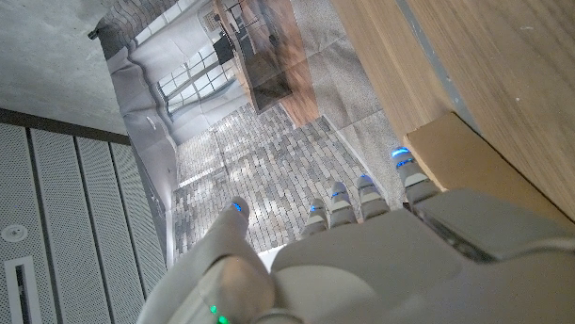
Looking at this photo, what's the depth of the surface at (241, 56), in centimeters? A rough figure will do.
The surface at (241, 56) sits about 68 cm away.
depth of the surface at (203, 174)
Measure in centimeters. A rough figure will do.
I'd estimate 70 cm.
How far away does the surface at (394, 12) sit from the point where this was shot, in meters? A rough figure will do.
I'd say 0.30 m.
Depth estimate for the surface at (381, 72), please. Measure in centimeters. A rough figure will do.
The depth is 44 cm.
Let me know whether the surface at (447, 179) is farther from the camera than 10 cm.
Yes
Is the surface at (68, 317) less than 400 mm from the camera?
No
